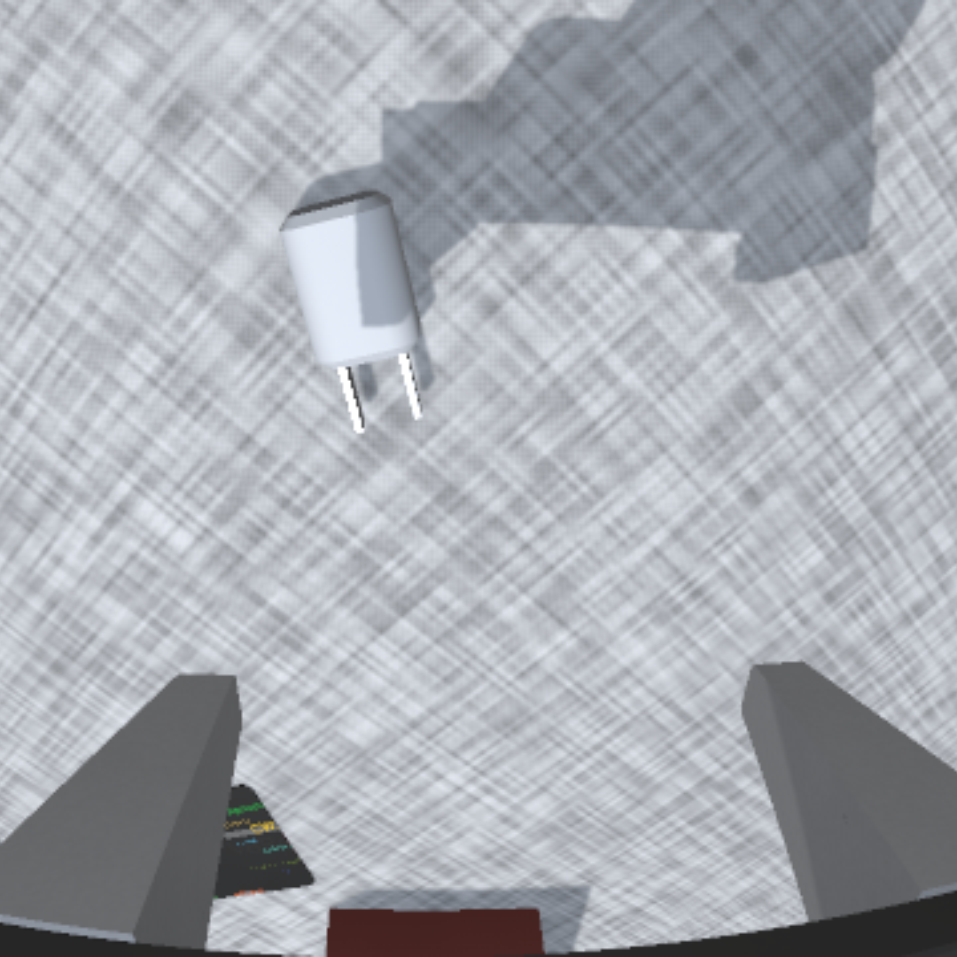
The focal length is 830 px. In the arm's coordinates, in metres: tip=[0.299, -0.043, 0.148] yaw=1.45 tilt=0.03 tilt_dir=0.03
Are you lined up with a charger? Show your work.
Charger: at (354, 288)
Going straight down, the gripper lands at: (459, 406)
Offset right in the image ≈ -0.022 m
Offset up in the image ≈ 0.032 m
Image right, in the arm's axes = (cos(yaw), sin(yaw)) = (cos(1.45), sin(1.45)) = (0.121, 0.993)
Image up, in the arm's axes = (-sin(yaw), cos(yaw)) = (-0.993, 0.121)
Move = offset right · image right + offset up · image up = -0.022 · (0.121, 0.993) + 0.032 · (-0.993, 0.121) = (-0.034, -0.018) m
Goal = tip + move = (0.299, -0.043) + (-0.034, -0.018) = (0.265, -0.061) m
Length of the move = √((-0.034)² + (-0.018)²) = 0.038 m
Lined up (within 0.02 m)? 0.038 ≥ 0.02, so no
